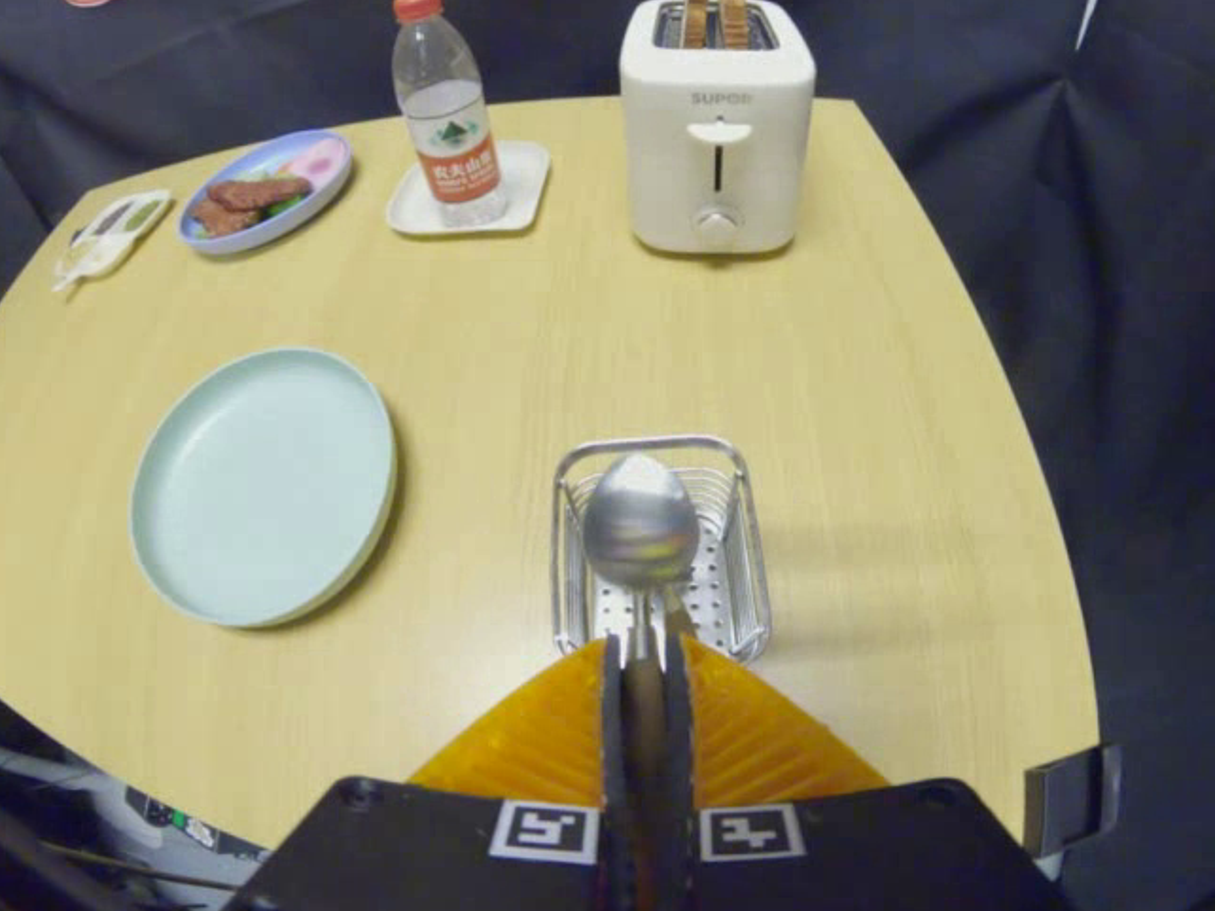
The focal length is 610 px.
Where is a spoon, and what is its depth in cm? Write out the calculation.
Location: (644, 519)
Edge pixels: (585, 504), (700, 542)
Size in pixels = sqrt((700 - 585)**2 + (542 - 504)**2) = 121 px
Physical size ~ 3.7 cm
Distance = focal length * physical size / size in pixels = 610 * 3.7 / 121 = 18.7 cm
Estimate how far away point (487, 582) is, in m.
0.296
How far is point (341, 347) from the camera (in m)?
0.407
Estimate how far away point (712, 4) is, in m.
0.359
